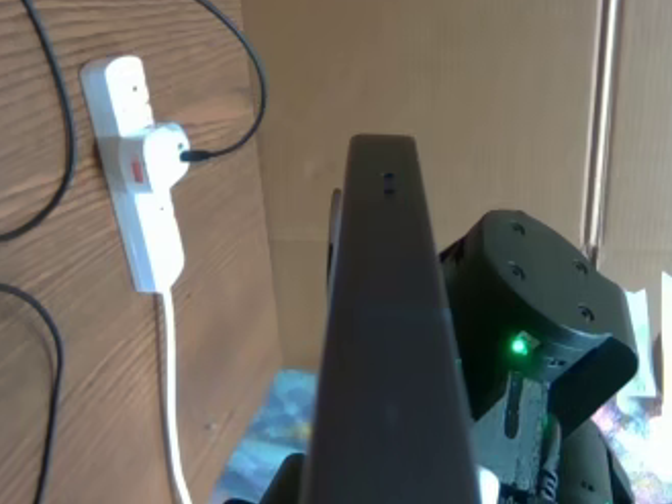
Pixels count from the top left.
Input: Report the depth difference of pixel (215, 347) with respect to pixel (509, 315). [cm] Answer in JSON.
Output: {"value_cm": 56.5}
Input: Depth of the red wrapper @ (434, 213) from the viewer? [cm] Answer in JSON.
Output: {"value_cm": null}
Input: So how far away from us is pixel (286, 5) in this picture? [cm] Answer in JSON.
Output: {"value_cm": 81.7}
